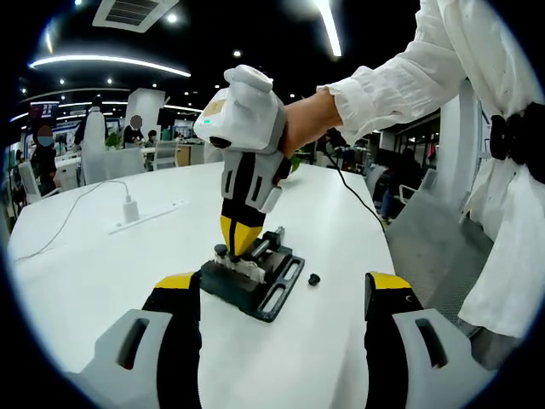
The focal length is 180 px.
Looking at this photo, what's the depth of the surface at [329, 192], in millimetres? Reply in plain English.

The distance between the lens and the surface at [329, 192] is 897 millimetres.

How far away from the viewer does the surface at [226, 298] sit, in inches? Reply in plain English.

The estimated depth of the surface at [226, 298] from the camera is 8.0 inches.

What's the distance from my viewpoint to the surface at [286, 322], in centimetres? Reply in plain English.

The depth of the surface at [286, 322] is 18.8 centimetres.

